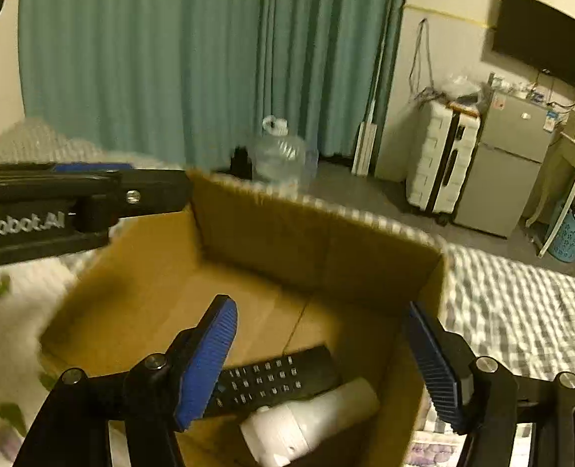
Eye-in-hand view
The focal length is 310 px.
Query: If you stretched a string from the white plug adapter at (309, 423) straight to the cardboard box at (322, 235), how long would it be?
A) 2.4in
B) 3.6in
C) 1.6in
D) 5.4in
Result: D
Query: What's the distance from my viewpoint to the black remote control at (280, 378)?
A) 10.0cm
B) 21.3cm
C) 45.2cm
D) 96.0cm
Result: B
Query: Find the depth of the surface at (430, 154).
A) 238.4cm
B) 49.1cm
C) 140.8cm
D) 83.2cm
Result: C
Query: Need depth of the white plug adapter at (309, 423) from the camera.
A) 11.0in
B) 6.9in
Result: B
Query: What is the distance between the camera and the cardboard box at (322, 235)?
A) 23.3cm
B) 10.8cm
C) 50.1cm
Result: A
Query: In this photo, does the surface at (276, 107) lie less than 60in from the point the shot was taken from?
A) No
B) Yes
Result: A
